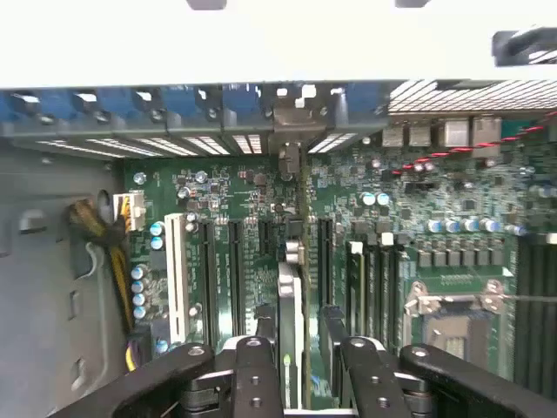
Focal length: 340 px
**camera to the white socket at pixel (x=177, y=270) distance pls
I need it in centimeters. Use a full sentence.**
The depth of the white socket at pixel (x=177, y=270) is 23.0 cm.

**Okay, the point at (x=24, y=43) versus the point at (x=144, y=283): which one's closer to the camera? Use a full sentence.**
When the point at (x=24, y=43) and the point at (x=144, y=283) are compared by distance to the camera, the closer is the point at (x=24, y=43).

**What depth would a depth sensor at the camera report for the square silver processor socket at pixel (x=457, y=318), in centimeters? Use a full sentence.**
The camera is separated from the square silver processor socket at pixel (x=457, y=318) by 24.6 cm.

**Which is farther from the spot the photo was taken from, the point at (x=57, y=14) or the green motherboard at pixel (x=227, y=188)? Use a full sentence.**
Given the point at (x=57, y=14) and the green motherboard at pixel (x=227, y=188), the farther one from the lens is the green motherboard at pixel (x=227, y=188).

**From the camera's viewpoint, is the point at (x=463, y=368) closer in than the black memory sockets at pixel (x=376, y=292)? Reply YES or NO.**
YES.

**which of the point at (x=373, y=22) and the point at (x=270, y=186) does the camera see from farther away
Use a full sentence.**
Seen from the camera, of the point at (x=373, y=22) and the point at (x=270, y=186) the further one is the point at (x=270, y=186).

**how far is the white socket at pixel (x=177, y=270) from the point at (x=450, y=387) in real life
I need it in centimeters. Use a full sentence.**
As the crow flies, the point at (x=450, y=387) to the white socket at pixel (x=177, y=270) is 18.2 cm.

